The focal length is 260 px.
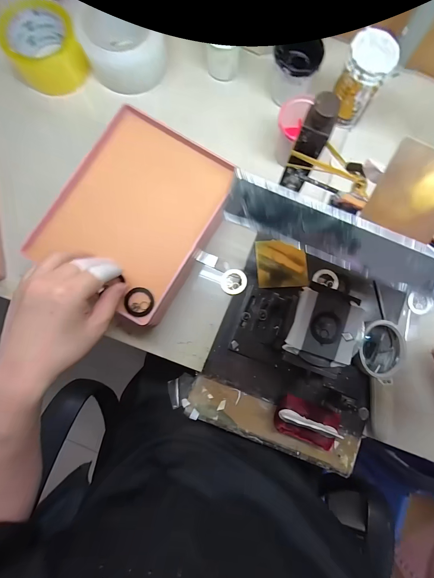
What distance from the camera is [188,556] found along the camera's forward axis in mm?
178

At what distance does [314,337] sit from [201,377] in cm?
16.7

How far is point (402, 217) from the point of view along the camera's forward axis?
0.23m

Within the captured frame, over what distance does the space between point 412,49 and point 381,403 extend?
57.2cm

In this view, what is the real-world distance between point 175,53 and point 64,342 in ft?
1.76

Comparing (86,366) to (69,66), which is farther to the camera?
(86,366)

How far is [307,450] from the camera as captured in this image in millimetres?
336

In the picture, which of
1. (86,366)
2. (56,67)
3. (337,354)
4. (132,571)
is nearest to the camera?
(132,571)

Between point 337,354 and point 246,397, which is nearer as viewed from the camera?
point 337,354

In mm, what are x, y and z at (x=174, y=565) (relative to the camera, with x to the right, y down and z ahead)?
(-31, 202, 171)

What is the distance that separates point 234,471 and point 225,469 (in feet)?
0.04

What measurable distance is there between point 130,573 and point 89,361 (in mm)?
508

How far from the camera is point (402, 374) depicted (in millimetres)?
343

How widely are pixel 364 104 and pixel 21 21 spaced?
501mm

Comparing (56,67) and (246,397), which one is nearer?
(246,397)

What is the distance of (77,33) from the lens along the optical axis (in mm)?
412

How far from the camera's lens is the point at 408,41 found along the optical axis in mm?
440

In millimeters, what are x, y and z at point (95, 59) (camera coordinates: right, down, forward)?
(-172, -324, 417)

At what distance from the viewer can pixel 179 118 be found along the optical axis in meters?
0.49

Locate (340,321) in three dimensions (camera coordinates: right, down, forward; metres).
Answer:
(0.148, 0.042, 0.294)

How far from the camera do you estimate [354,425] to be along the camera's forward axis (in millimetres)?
341

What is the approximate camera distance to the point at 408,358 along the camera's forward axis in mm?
351

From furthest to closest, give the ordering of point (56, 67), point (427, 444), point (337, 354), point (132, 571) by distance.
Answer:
point (56, 67)
point (427, 444)
point (337, 354)
point (132, 571)
